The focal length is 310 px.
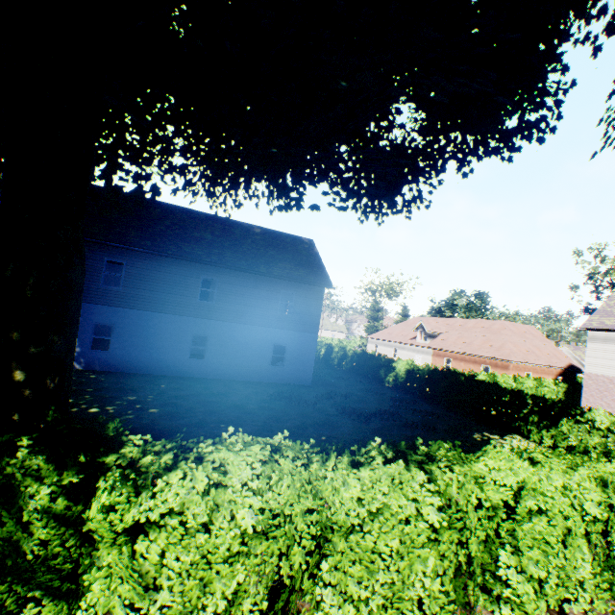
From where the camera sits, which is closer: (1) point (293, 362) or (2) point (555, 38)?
(2) point (555, 38)

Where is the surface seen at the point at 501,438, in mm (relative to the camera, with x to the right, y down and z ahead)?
(9278, 6285, 14734)

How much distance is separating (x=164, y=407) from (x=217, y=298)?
8.05m

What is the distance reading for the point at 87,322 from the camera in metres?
16.4

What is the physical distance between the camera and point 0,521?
3268mm

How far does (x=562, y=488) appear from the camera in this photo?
508 centimetres

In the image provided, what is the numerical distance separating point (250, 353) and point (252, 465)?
1557 centimetres

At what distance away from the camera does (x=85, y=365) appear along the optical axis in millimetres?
16375

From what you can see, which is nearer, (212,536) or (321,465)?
(212,536)

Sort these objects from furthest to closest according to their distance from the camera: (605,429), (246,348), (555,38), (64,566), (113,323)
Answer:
(246,348) > (113,323) > (605,429) > (555,38) > (64,566)

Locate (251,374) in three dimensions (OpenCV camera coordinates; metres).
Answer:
(-3.58, 4.25, 19.56)

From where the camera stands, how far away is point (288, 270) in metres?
20.9

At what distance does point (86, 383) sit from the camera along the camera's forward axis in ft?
45.4

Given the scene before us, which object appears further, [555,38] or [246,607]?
[555,38]

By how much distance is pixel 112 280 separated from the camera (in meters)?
25.5

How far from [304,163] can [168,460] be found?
5.74 m

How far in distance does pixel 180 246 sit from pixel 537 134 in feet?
56.8

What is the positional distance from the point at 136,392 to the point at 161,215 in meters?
12.4

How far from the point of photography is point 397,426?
46.9 feet

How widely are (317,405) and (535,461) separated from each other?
10.7m

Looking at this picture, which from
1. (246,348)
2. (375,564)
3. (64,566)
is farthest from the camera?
(246,348)

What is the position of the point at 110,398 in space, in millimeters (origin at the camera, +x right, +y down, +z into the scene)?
(-7942, 3652, 12367)

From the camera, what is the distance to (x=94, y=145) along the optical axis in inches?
275
